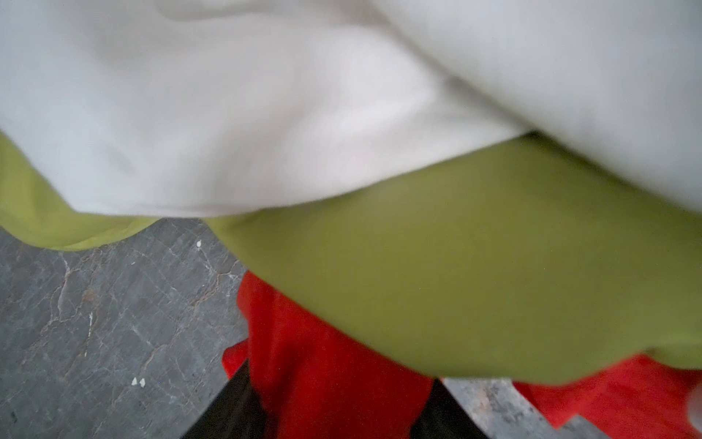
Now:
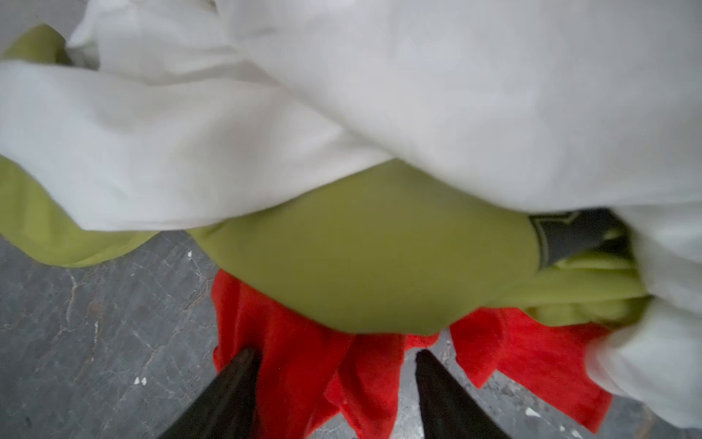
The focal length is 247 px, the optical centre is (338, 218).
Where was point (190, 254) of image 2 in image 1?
[199, 243]
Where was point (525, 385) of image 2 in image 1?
[593, 421]
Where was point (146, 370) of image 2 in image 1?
[145, 370]
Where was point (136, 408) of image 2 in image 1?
[133, 412]
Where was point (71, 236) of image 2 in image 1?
[61, 216]
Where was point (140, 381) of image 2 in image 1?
[138, 382]
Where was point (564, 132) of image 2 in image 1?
out of view
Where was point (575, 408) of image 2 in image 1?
out of view
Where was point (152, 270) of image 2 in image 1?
[156, 259]
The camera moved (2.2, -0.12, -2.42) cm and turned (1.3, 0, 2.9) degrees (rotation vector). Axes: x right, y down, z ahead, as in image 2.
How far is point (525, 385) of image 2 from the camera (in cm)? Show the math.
Match in image 1: (593, 421)
Lens distortion: small, but non-square pixels can throw off triangulation
Estimated depth ≈ 14.6 cm
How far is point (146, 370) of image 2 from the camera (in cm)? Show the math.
Match in image 1: (145, 370)
Lens distortion: small, but non-square pixels can throw off triangulation
Estimated depth ≈ 20.2 cm
